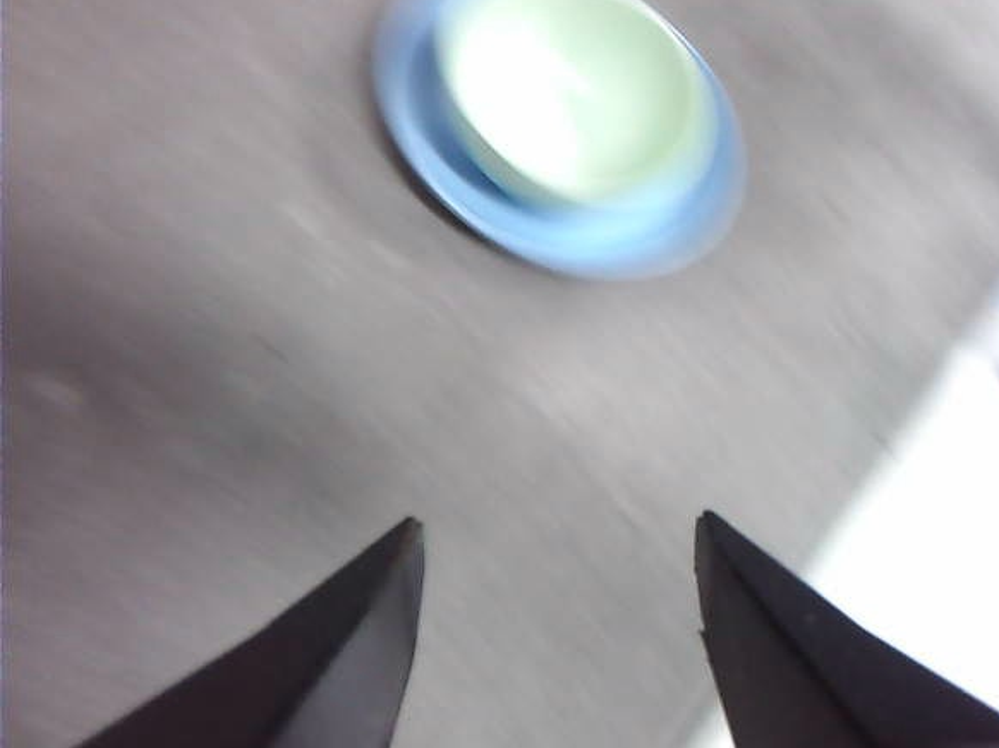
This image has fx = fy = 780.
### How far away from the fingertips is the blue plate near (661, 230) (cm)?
33.2 cm

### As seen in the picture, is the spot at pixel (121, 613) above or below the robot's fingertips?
below

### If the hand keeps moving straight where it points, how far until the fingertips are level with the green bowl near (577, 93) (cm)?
37.6 cm

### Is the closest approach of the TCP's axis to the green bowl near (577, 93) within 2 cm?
no

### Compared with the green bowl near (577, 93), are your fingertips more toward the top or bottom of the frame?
bottom

